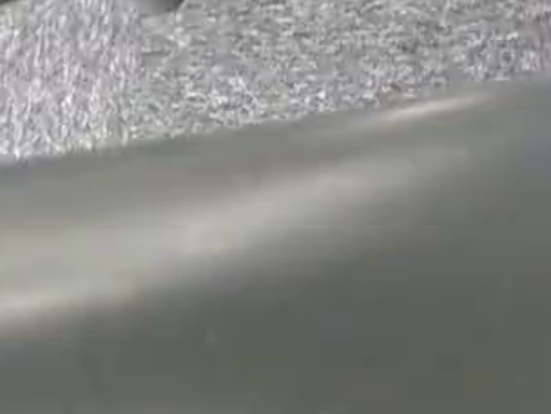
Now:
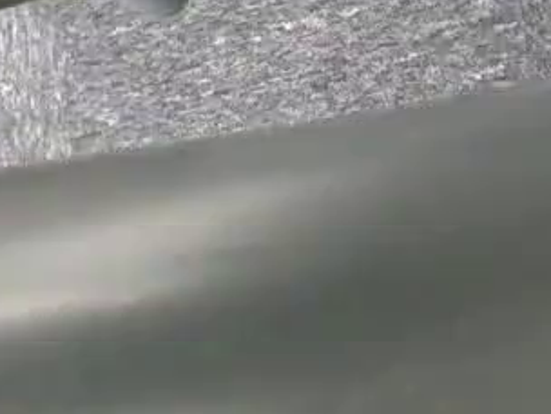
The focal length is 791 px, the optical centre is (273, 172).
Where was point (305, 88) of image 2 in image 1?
[391, 48]
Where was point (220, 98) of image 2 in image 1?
[299, 42]
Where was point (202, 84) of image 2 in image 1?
[282, 23]
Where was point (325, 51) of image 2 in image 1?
[420, 13]
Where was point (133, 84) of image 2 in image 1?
[210, 9]
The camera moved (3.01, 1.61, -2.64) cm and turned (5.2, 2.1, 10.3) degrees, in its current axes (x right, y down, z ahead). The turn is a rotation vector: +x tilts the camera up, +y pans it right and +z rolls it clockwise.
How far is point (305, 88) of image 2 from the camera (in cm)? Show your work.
In image 1: (391, 48)
Lens distortion: small
Without the rotation = (391, 48) rotated by (-5.2, -2.1, -10.3) degrees = (343, 105)
Parallax in x = 343 − 305 = 38 px
Pixels from centre = 343 − 273 = 70 px
Depth = (focal length × move right − pixels from centre × move ahead) / parallax = (791 × 3.01 − 70 × (-2.64)) / 38 = (2380.91 − (-184.8)) / 38 = 2565.71 / 38 = 67.5 cm
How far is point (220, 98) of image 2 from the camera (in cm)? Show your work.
In image 1: (299, 42)
Lens distortion: small
Without the rotation = (299, 42) rotated by (-5.2, -2.1, -10.3) degrees = (253, 115)
Parallax in x = 253 − 220 = 33 px
Pixels from centre = 253 − 273 = -20 px
Depth = (focal length × move right − pixels from centre × move ahead) / parallax = (791 × 3.01 − (-20) × (-2.64)) / 33 = (2380.91 − 52.8) / 33 = 2328.11 / 33 = 70.5 cm
